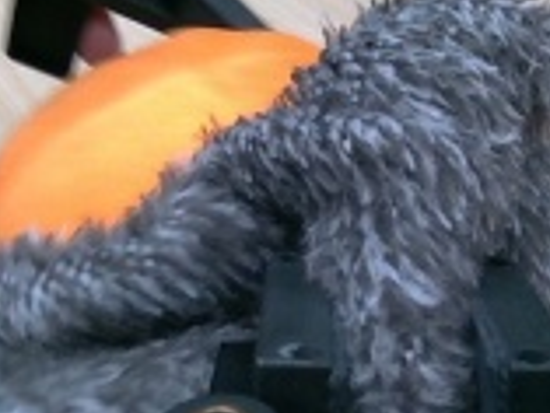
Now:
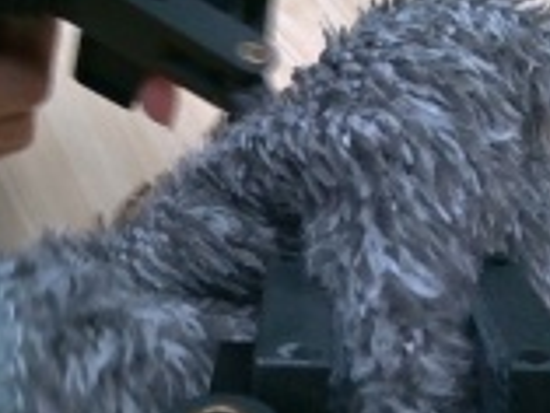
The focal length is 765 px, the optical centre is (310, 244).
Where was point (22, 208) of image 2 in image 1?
out of view
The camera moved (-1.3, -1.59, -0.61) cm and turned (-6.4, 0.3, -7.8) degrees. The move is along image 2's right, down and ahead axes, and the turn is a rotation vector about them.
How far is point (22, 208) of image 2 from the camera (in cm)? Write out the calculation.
In image 1: out of view, so can't triangulate
Estimated depth ≈ 27.0 cm
